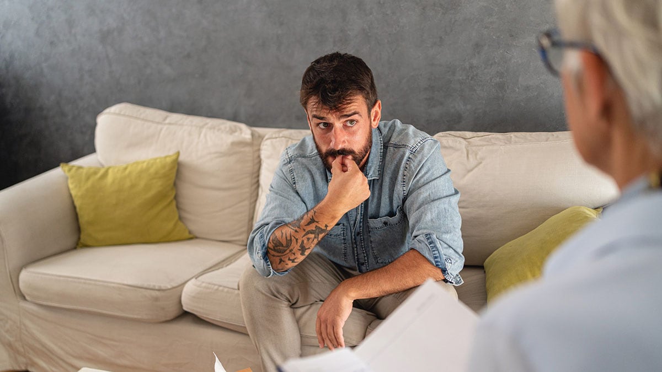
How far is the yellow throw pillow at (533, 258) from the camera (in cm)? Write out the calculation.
Endpoints: (485, 282), (600, 214)
True span ≈ 37.6 cm
Apparent span = √((600 − 485)² + (282 − 214)²) = 134 px
Focal length ≈ 600 px
Distance from the camera = focal length × true span ÷ apparent span = 600 × 37.6 ÷ 134 = 168.4 cm
